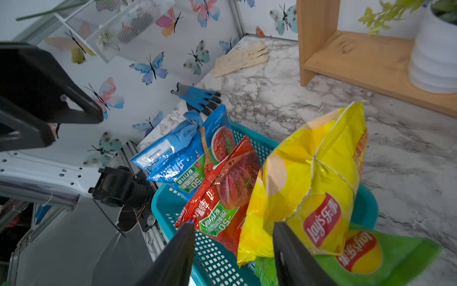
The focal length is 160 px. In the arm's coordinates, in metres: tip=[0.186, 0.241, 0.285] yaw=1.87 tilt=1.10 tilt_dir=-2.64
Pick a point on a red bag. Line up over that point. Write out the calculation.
Red bag: at (216, 207)
Going straight down, the gripper lands at: (283, 250)
Gap right in the picture ~ -0.054 m
Gap up in the picture ~ 0.036 m
Picture right, in the arm's axes = (cos(yaw), sin(yaw)) = (cos(1.87), sin(1.87)) = (-0.295, 0.956)
Picture up, in the arm's axes = (-sin(yaw), cos(yaw)) = (-0.956, -0.295)
Move = gap right * picture right + gap up * picture up = -0.054 * (-0.295, 0.956) + 0.036 * (-0.956, -0.295) = (-0.018, -0.062) m
Goal = tip + move = (0.186, 0.241) + (-0.018, -0.062) = (0.168, 0.179) m
Length of the move = sqrt((-0.018)**2 + (-0.062)**2) = 0.065 m
Lined up before moving (within 0.02 m)? 0.065 >= 0.02, so no
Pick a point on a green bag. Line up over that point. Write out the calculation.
Green bag: at (380, 259)
Going straight down, the gripper lands at: (283, 250)
Gap right in the picture ~ 0.095 m
Gap up in the picture ~ -0.013 m
Picture right, in the arm's axes = (cos(yaw), sin(yaw)) = (cos(1.87), sin(1.87)) = (-0.295, 0.956)
Picture up, in the arm's axes = (-sin(yaw), cos(yaw)) = (-0.956, -0.295)
Move = gap right * picture right + gap up * picture up = 0.095 * (-0.295, 0.956) + (-0.013) * (-0.956, -0.295) = (-0.016, 0.095) m
Goal = tip + move = (0.186, 0.241) + (-0.016, 0.095) = (0.170, 0.336) m
Length of the move = sqrt((-0.016)**2 + 0.095**2) = 0.096 m
Lined up before moving (within 0.02 m)? 0.096 >= 0.02, so no
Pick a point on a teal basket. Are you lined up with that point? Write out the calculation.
Teal basket: at (216, 270)
Going straight down, the gripper lands at: (283, 250)
Gap right in the picture ~ -0.115 m
Gap up in the picture ~ -0.030 m
Picture right, in the arm's axes = (cos(yaw), sin(yaw)) = (cos(1.87), sin(1.87)) = (-0.295, 0.956)
Picture up, in the arm's axes = (-sin(yaw), cos(yaw)) = (-0.956, -0.295)
Move = gap right * picture right + gap up * picture up = -0.115 * (-0.295, 0.956) + (-0.030) * (-0.956, -0.295) = (0.063, -0.101) m
Goal = tip + move = (0.186, 0.241) + (0.063, -0.101) = (0.249, 0.140) m
Length of the move = sqrt(0.063**2 + (-0.101)**2) = 0.119 m
Lined up (within 0.02 m)? 0.119 >= 0.02, so no
